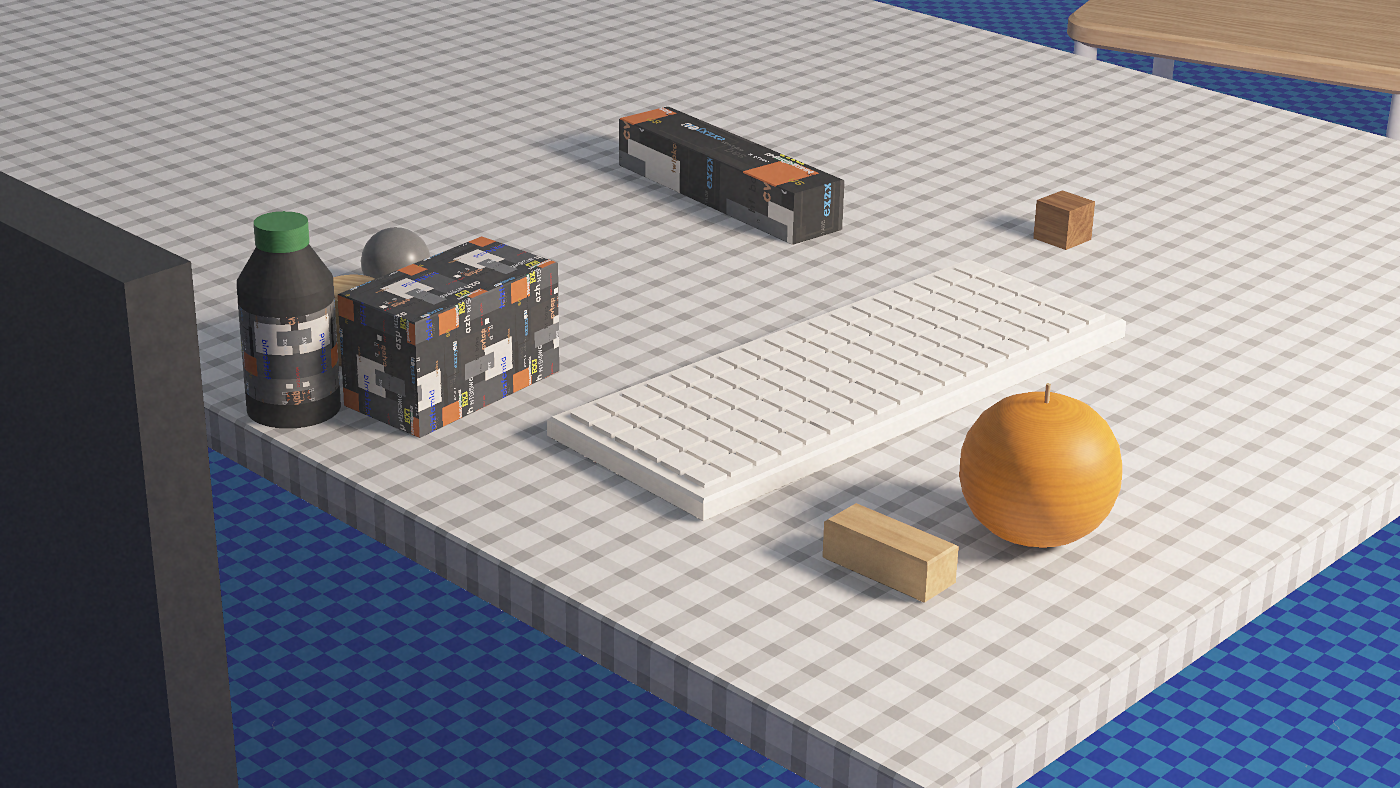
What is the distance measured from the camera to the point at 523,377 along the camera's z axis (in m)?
1.320

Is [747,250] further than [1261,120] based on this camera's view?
No

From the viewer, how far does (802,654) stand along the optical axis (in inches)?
42.10

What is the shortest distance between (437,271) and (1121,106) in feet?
2.384

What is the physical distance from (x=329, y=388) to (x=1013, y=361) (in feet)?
1.321

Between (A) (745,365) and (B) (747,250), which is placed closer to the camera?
(A) (745,365)

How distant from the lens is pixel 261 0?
2.038 meters

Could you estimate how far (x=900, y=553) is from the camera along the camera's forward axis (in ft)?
3.649

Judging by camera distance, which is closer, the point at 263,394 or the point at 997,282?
the point at 263,394

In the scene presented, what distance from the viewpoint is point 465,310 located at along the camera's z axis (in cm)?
126.2

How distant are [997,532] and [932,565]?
0.059m

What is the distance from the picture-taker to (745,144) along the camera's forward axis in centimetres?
160.2

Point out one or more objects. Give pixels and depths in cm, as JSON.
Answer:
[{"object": "block", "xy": [890, 552], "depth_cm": 111.6}, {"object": "keyboard", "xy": [831, 386], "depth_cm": 129.5}]

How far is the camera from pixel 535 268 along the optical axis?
1305 mm

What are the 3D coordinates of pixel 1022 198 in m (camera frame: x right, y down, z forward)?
(0.233, -0.141, 1.619)

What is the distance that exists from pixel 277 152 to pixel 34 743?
103.9 cm

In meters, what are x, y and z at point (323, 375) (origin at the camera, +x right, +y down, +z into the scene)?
(-0.213, -0.010, 1.269)

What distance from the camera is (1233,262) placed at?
1.517m
